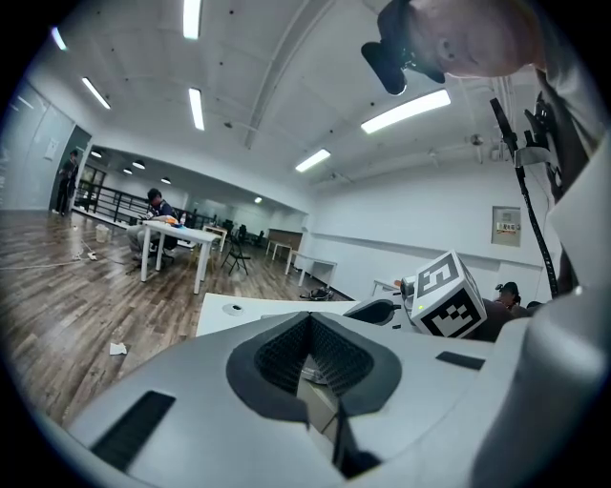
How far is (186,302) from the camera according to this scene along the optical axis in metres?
1.28

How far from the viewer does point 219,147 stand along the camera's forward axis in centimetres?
330.5

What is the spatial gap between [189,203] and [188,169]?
176.3 centimetres

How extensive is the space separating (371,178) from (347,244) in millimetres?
1762

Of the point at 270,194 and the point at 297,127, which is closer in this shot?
the point at 297,127

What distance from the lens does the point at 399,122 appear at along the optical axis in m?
1.72

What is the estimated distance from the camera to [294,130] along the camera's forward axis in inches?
109.58

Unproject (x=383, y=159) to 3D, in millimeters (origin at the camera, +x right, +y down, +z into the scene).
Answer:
(1553, -1705, 2551)

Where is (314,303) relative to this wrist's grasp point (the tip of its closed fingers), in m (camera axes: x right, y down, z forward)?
(0.021, 0.222, 0.501)

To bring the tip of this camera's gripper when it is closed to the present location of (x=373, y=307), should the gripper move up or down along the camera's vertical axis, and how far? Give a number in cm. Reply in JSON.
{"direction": "down", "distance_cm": 5.1}

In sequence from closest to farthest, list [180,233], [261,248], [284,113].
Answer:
1. [180,233]
2. [284,113]
3. [261,248]

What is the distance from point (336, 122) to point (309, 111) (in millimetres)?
556

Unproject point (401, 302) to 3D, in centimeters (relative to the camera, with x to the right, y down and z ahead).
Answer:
(13.2, 8.7, 17.5)

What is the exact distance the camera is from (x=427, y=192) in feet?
6.84

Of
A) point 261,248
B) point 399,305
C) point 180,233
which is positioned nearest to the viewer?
point 399,305

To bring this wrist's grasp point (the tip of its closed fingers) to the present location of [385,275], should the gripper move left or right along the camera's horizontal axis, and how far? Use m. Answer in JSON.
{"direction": "right", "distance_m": 1.515}

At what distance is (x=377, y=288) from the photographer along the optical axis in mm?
2675

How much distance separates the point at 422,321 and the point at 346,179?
4.11 metres

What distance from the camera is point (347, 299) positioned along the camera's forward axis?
3190mm

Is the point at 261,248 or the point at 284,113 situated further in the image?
the point at 261,248

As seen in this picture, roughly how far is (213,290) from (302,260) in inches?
134.39

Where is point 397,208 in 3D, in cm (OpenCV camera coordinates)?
(178.5, -67.3, 257.7)

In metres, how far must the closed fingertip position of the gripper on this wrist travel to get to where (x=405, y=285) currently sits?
0.13

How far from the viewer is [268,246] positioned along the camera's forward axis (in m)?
5.89

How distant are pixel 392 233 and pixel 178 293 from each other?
356.8 centimetres

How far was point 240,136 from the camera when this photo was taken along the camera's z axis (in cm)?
332.3

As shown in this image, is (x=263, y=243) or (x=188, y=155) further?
(x=263, y=243)
